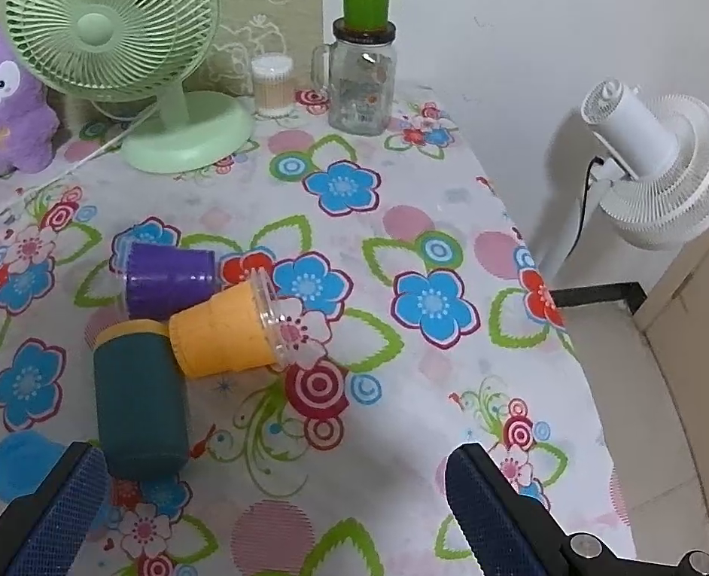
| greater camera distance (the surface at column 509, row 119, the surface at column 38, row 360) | the surface at column 509, row 119 |
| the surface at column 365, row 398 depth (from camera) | 35.6 centimetres |
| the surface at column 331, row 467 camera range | 32.0 centimetres |
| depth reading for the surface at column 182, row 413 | 30.3 centimetres |
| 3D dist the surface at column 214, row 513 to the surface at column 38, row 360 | 22.3 centimetres |
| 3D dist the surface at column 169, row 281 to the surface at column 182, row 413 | 10.7 centimetres |
